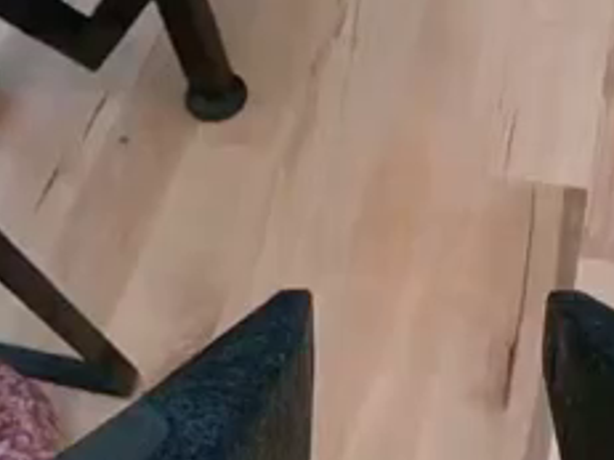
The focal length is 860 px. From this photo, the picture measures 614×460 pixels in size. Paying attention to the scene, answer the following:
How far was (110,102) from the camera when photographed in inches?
16.50

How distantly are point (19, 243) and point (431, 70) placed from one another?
19.8cm

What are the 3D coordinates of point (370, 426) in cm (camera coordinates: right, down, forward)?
(2.3, 6.9, 30.9)

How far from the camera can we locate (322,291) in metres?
0.341

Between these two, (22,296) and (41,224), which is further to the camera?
(41,224)

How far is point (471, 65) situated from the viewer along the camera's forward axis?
38.5 cm

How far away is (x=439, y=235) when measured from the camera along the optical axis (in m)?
0.343

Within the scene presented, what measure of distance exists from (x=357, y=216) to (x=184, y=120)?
0.333 ft

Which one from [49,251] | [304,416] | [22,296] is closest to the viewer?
[304,416]

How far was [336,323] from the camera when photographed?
1.092 feet

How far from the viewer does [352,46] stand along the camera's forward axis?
406mm

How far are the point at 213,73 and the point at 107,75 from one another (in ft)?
0.237

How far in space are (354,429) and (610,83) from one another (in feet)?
0.606

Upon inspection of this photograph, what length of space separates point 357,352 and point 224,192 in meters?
0.097

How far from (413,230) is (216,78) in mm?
115

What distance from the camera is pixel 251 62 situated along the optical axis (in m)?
0.414

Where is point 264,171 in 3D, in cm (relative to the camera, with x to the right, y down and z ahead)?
(-1.8, -2.6, 37.8)

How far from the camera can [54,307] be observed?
0.914ft

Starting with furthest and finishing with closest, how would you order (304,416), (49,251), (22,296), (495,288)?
(49,251)
(495,288)
(22,296)
(304,416)

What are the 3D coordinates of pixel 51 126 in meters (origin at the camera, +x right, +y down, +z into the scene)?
(-0.122, -0.050, 0.418)

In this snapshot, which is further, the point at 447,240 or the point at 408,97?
the point at 408,97

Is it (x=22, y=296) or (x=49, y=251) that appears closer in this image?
(x=22, y=296)

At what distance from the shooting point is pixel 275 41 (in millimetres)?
418
